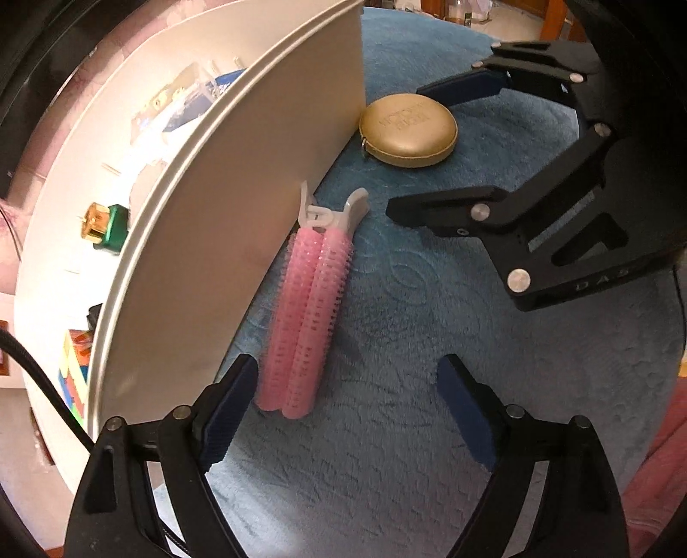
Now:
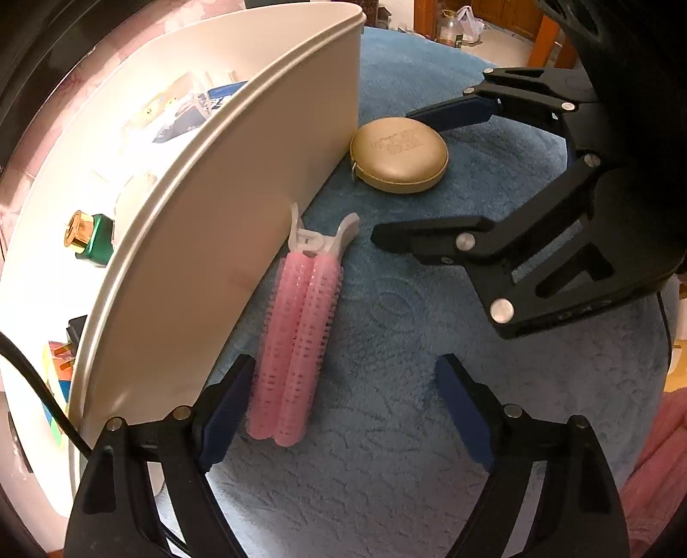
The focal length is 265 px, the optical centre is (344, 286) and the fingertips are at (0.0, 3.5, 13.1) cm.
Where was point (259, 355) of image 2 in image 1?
[271, 328]
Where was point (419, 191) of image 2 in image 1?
[429, 165]
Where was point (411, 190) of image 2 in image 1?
[420, 164]
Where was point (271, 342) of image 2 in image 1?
[280, 315]
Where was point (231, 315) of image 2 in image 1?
[247, 291]
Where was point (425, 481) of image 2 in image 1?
[438, 457]
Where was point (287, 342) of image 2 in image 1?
[296, 315]
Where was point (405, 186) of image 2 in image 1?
[414, 159]
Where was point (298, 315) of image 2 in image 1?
[307, 289]
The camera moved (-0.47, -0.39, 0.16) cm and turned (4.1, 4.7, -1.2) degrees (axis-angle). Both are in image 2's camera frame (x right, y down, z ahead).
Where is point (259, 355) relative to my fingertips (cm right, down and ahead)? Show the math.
Match in image 1: (271, 328)
Lens distortion: too large to triangulate
Depth: about 11.5 cm
Right of the camera: about -3.9 cm
Down from the camera: about 3.2 cm
Offset = (right, down, depth) - fingertips = (-3.9, 3.2, 11.5) - (0.0, 3.5, 13.1) = (-3.9, -0.3, -1.6) cm
Would the fingertips close on that exact spot? maybe
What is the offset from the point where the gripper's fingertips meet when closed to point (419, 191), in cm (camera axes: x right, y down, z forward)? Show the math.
Match in image 1: (429, 165)
Lens distortion: too large to triangulate
Depth: about 14.0 cm
Right of the camera: about 4.3 cm
Down from the camera: about -5.5 cm
Offset = (right, down, depth) - fingertips = (4.3, -5.5, 14.0) - (0.0, 3.5, 13.1) = (4.3, -9.0, 0.9) cm
Would the fingertips close on that exact spot? no
